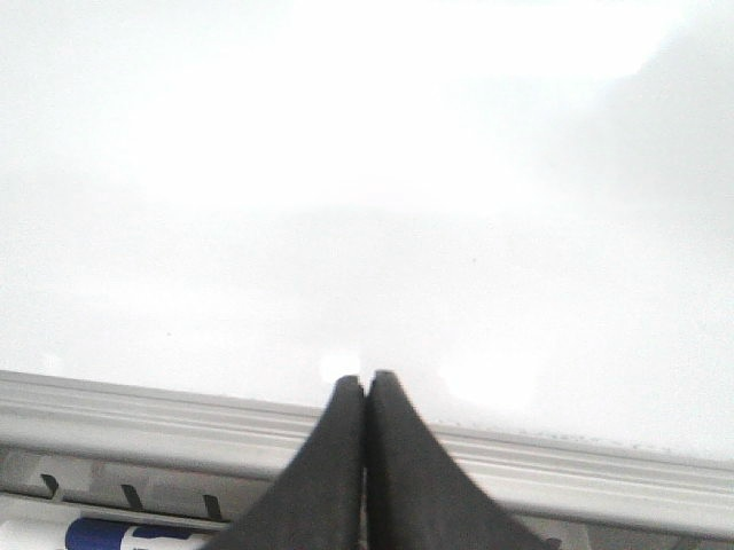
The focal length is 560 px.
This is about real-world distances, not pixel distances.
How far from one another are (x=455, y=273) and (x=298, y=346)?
66 mm

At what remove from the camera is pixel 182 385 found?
21.1cm

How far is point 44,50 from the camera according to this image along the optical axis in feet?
0.784

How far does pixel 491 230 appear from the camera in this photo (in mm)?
220

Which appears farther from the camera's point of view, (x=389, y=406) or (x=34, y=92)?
(x=34, y=92)

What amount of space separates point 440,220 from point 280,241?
2.51 inches

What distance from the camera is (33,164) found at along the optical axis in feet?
0.747

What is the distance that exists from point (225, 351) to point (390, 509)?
0.154m

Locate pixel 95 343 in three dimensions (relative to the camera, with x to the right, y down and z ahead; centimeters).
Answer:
(-10.5, 3.0, 21.5)

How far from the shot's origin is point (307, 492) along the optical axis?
0.239 feet

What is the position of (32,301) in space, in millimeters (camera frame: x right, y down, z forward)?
(-130, 15, 217)

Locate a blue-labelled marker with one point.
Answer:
(103, 533)

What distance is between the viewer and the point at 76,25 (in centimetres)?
24.3

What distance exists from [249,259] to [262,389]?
0.050 m

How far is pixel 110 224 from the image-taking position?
22.1 cm

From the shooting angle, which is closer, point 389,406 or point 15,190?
point 389,406

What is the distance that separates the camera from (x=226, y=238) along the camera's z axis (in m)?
0.220

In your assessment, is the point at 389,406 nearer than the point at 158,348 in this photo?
Yes
